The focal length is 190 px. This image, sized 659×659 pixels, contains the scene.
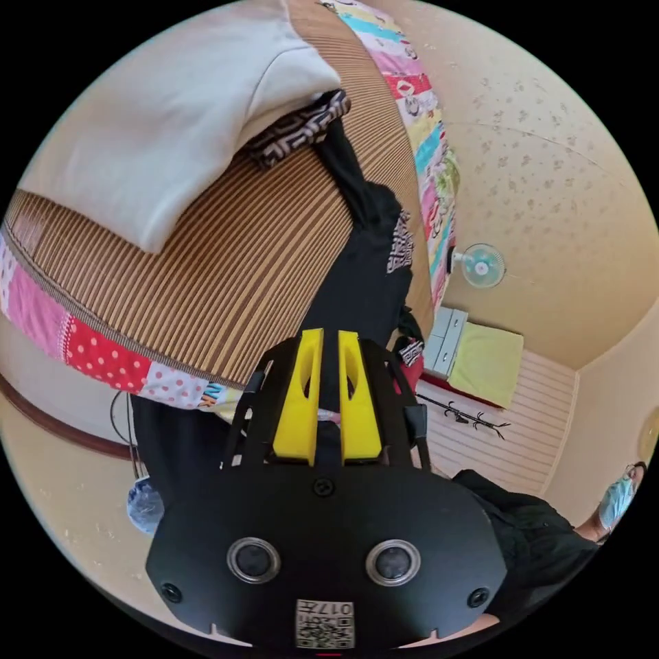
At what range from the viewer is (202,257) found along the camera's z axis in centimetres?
18.0

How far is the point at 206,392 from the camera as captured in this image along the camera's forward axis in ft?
0.764

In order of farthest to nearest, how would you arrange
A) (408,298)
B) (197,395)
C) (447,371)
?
1. (447,371)
2. (408,298)
3. (197,395)

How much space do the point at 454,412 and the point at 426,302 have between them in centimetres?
178.1

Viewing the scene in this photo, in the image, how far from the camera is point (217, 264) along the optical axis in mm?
197

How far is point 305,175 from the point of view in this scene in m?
0.237

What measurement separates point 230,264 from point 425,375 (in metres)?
2.520

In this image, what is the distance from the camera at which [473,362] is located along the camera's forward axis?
6.476 feet

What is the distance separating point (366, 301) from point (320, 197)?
27.6 centimetres

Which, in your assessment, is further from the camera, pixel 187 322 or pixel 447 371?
pixel 447 371

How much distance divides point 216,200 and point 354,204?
0.826 feet

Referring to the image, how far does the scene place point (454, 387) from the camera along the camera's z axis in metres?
1.992

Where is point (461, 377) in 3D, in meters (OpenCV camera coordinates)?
(1.544, 0.489, 1.984)

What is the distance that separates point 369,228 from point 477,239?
154.1 centimetres

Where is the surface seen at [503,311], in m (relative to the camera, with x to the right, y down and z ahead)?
(2.003, -0.290, 1.729)

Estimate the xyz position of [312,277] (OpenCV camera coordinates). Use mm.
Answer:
(-34, -103, 327)

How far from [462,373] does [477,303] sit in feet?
2.791

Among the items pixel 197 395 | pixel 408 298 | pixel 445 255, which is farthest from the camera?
pixel 445 255

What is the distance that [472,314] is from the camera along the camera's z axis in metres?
2.128

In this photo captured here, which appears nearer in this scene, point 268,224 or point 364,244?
point 268,224

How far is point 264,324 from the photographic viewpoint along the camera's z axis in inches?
11.03

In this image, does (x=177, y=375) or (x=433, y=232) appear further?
(x=433, y=232)

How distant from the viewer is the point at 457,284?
1831mm
